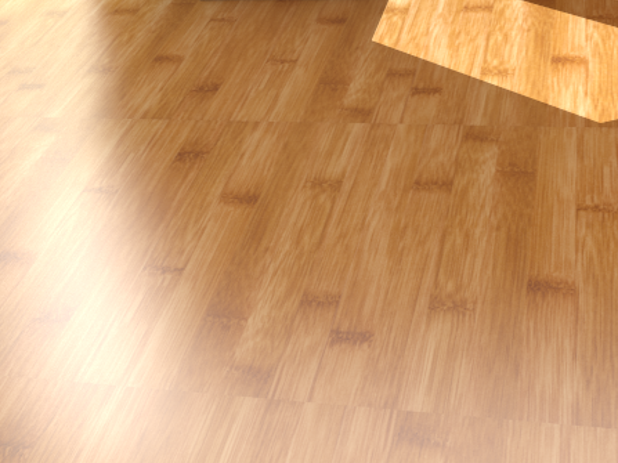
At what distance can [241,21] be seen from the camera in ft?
9.24

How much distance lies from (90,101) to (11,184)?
0.36 meters

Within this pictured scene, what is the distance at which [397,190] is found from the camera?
2058 mm

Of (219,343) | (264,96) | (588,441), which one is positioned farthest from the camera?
(264,96)

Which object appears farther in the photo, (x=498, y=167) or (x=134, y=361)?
(x=498, y=167)

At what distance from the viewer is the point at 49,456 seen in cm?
151

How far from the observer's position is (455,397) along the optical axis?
1570 millimetres

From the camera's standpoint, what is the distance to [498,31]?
104 inches

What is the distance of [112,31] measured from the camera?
2830 mm

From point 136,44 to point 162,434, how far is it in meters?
1.40

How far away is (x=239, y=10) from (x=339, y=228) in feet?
3.54

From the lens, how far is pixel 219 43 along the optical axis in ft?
8.87

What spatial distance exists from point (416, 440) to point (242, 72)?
1.23m

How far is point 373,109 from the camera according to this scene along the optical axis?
2.34m

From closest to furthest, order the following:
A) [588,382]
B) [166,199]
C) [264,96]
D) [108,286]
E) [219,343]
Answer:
[588,382]
[219,343]
[108,286]
[166,199]
[264,96]

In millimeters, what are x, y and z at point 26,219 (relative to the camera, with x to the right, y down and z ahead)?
(-481, -21, 2060)

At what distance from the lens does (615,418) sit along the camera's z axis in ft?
4.98

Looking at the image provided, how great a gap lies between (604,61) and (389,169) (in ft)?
1.95

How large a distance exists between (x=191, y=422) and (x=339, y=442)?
0.64 ft

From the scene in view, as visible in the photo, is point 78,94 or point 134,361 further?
point 78,94

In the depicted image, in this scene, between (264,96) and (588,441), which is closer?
(588,441)

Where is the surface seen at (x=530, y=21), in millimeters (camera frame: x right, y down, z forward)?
(468, -448, 2675)

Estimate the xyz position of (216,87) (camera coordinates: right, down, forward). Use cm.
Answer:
(-19, -29, 249)
